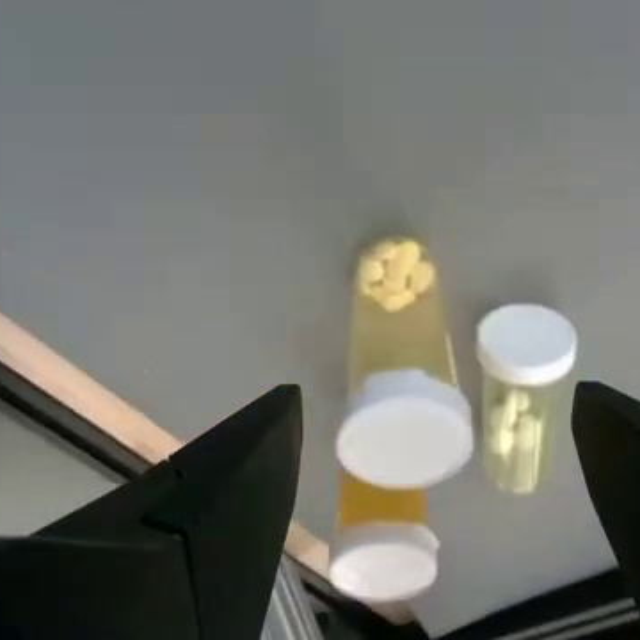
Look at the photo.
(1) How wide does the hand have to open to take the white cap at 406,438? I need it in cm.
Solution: about 2.5 cm
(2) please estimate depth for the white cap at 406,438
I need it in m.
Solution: about 0.109 m
